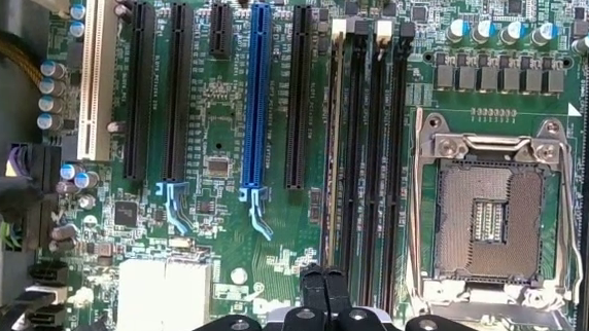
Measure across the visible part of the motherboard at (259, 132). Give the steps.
True span ≈ 26.9 cm
Edges: (41, 126), (585, 143)
Apparent span = sqrt((585 - 41)^2 + (143 - 126)^2) = 544 px
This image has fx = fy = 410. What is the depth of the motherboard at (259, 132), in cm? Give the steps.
Depth = focal length * true span / apparent span = 410 * 26.9 / 544 = 20.3 cm
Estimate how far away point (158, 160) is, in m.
0.209
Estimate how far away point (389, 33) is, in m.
0.181
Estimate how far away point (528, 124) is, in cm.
19.5
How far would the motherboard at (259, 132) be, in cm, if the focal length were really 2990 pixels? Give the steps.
Depth = focal length * true span / apparent span = 2990 * 26.9 / 544 = 147.9 cm
